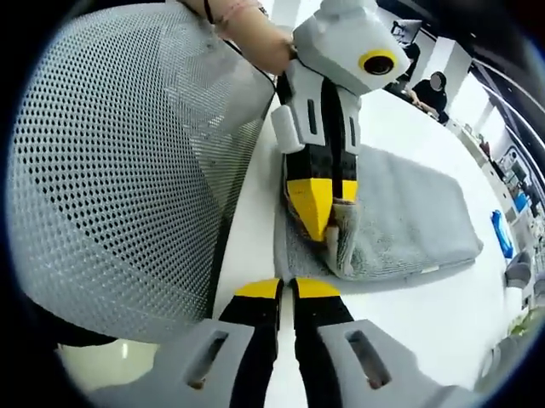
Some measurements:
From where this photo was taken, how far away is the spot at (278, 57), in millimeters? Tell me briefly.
The spot at (278, 57) has a depth from the camera of 110 millimeters.

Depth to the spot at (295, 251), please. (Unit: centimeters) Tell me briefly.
Measured from the camera, the spot at (295, 251) is 13.8 centimeters away.

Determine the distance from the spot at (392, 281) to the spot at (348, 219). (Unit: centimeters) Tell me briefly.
The distance separating the spot at (392, 281) and the spot at (348, 219) is roughly 8.6 centimeters.

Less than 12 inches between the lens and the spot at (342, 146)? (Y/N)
Y

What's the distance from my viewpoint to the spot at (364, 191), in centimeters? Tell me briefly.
From the viewpoint of this photo, the spot at (364, 191) is 17.4 centimeters away.

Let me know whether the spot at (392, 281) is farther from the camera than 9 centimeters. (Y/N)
Y

